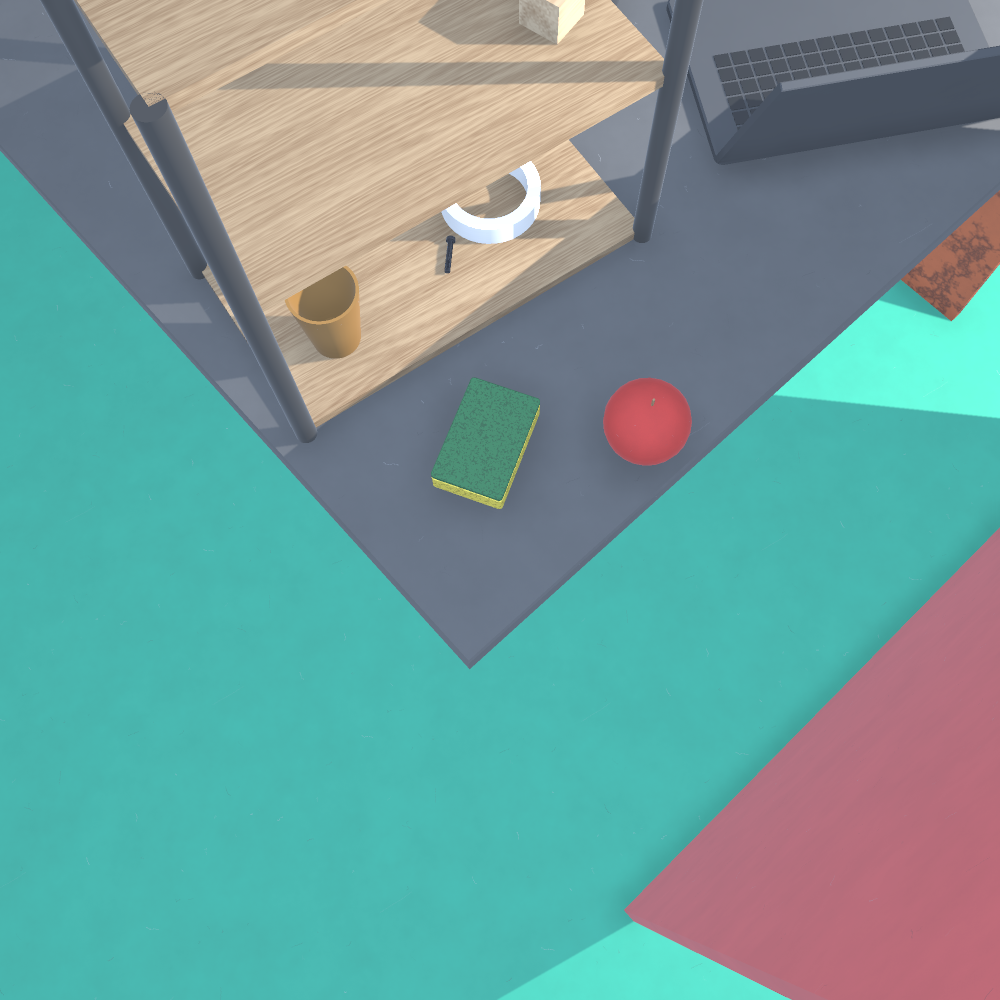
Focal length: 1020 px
Which has the lower depth value, the laptop at [831, 43] or the sponge at [486, 442]?
=> the sponge
Give me the range from the camera to the surface at [962, 5]. Measure in cm.
=> 111 cm
Please tell me the depth of the bolt at [449, 253] as seen from the camera. Measure in cm.
=> 101 cm
What's farther from the viewpoint: the surface at [169, 335] or the surface at [322, 780]?
=> the surface at [322, 780]
